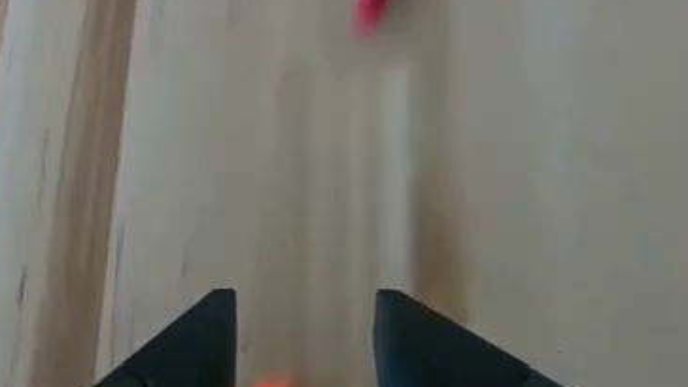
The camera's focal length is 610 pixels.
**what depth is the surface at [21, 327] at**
Approximately 173 millimetres.

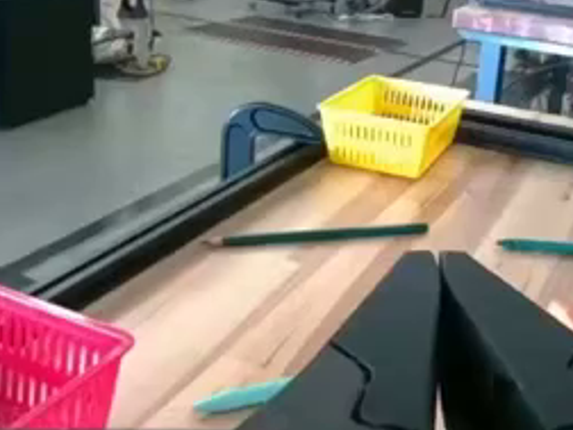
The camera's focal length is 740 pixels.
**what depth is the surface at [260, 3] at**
Approximately 5444 millimetres.

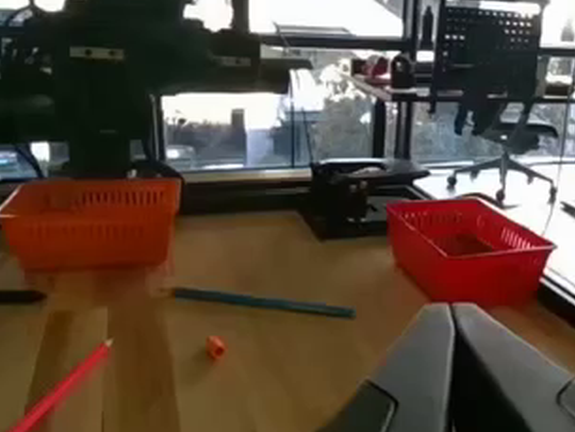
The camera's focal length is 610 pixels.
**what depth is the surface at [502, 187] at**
Approximately 3566 millimetres.

